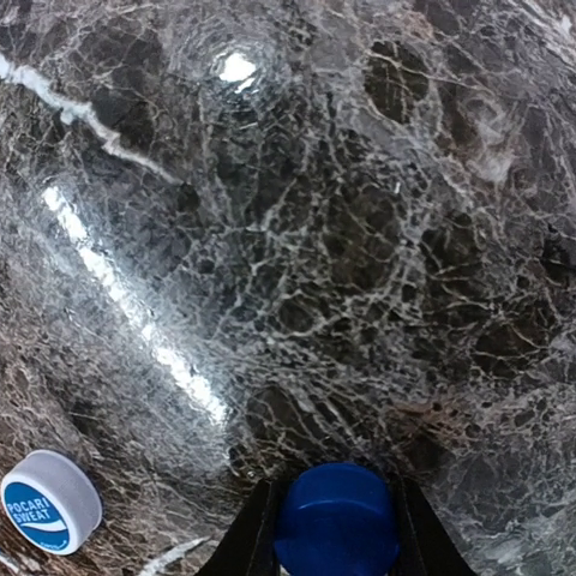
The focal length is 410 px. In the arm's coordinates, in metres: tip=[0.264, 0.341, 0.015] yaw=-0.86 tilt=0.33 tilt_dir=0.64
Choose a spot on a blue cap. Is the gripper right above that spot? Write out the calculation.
Blue cap: pixel (337, 531)
Where the gripper would land: (336, 497)
Offset right in the image ≈ 0.000 m
Offset up in the image ≈ 0.001 m
Image right, in the arm's axes = (cos(yaw), sin(yaw)) = (cos(-0.86), sin(-0.86)) = (0.652, -0.758)
Image up, in the arm's axes = (-sin(yaw), cos(yaw)) = (0.758, 0.652)
Move = offset right · image right + offset up · image up = 0.000 · (0.652, -0.758) + 0.001 · (0.758, 0.652) = (0.001, 0.001) m
Goal = tip + move = (0.264, 0.341) + (0.001, 0.001) = (0.265, 0.342) m
Distance to move = √(0.001² + 0.001²) = 0.001 m
Lined up (within 0.02 m)? 0.001 < 0.02, so yes
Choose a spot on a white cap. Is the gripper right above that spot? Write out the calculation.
White cap: pixel (52, 503)
Where the gripper would land: (336, 497)
Offset right in the image ≈ -0.076 m
Offset up in the image ≈ -0.004 m
Image right, in the arm's axes = (cos(yaw), sin(yaw)) = (cos(-0.86), sin(-0.86)) = (0.652, -0.758)
Image up, in the arm's axes = (-sin(yaw), cos(yaw)) = (0.758, 0.652)
Move = offset right · image right + offset up · image up = -0.076 · (0.652, -0.758) + (-0.004) · (0.758, 0.652) = (-0.053, 0.055) m
Goal = tip + move = (0.264, 0.341) + (-0.053, 0.055) = (0.211, 0.396) m
Distance to move = √((-0.053)² + 0.055²) = 0.076 m
Lined up (within 0.02 m)? 0.076 ≥ 0.02, so no
